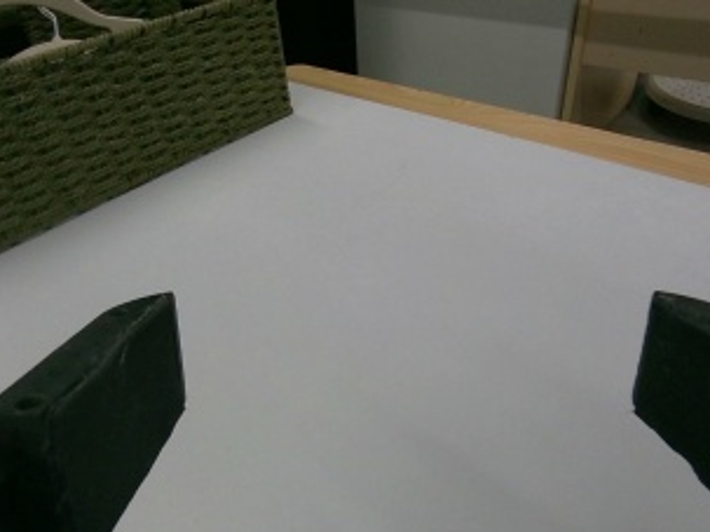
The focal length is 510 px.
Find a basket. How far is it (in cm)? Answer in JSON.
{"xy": [5, 146], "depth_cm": 36.5}
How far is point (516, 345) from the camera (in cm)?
27.1
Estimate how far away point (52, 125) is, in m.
0.382
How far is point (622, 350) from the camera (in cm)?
26.1
